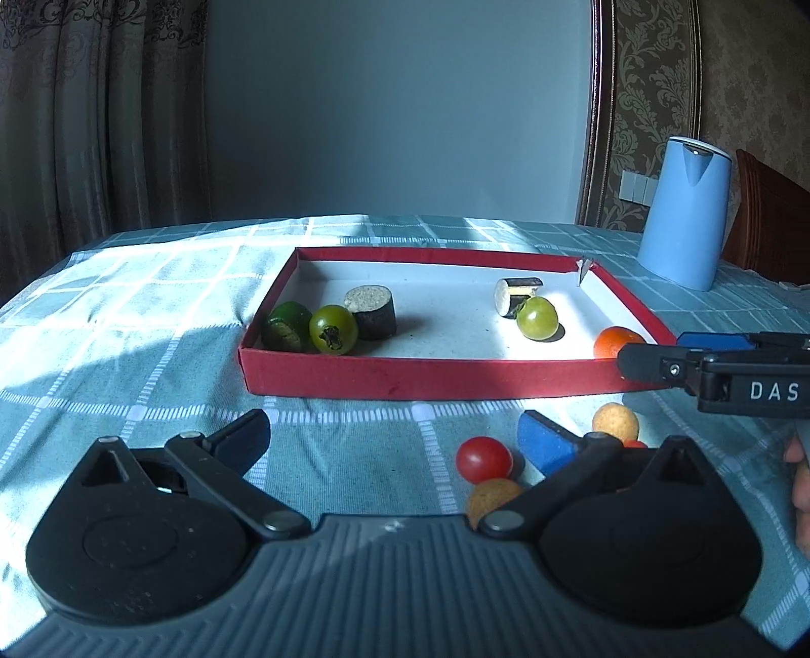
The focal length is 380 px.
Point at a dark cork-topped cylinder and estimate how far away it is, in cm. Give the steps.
Location: (371, 312)
Endpoints: (365, 285), (376, 340)
Apparent size = √((376 - 365)² + (340 - 285)²) = 56 px
True size ≈ 4.2 cm
Distance from the camera = focal length · true size / apparent size = 380 · 4.2 / 56 = 28.5 cm
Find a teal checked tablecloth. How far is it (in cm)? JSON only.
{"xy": [152, 314], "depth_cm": 29.3}
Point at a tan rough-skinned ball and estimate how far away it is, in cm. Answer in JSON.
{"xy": [615, 421], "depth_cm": 18.1}
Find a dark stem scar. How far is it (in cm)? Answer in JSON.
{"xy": [333, 329], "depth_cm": 23.9}
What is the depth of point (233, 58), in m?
0.939
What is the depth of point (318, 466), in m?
0.177
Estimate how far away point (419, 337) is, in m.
0.286
